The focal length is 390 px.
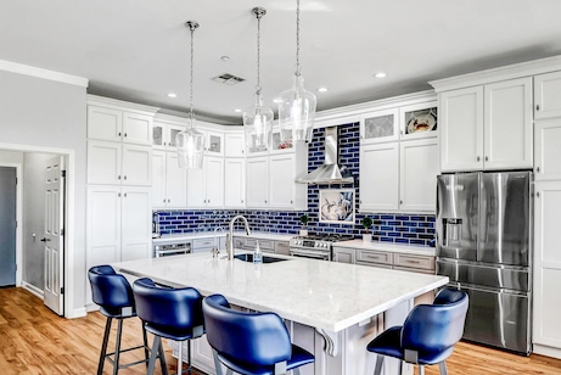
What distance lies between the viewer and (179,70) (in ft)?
14.3

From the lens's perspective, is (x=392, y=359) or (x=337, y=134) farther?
(x=337, y=134)

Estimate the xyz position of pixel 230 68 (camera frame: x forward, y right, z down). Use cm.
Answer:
(430, -53, -127)

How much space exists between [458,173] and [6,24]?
169 inches

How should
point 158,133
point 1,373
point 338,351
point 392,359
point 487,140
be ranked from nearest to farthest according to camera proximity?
point 338,351
point 392,359
point 1,373
point 487,140
point 158,133

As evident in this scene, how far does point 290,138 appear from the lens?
274 centimetres

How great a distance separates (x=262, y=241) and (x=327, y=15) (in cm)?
372

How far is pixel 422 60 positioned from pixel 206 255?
2903mm

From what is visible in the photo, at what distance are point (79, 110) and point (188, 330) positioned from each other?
3.57m

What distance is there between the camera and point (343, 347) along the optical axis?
2.14m

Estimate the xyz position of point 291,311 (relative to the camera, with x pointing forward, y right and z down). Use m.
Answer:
(1.91, 0.06, 0.61)

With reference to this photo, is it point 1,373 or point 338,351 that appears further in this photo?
point 1,373

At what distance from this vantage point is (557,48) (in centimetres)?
358

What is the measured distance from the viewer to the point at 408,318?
6.43 feet

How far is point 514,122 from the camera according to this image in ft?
12.2

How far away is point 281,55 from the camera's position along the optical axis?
389cm

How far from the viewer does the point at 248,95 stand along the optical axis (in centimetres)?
536

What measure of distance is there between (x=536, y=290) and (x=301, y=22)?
10.5 feet

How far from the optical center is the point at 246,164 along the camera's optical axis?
261 inches

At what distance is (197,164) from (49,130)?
231 cm

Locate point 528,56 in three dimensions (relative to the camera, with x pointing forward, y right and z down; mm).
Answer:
(3815, 2444, -1283)

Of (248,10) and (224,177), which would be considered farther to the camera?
(224,177)

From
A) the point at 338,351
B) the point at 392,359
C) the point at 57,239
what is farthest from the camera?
the point at 57,239
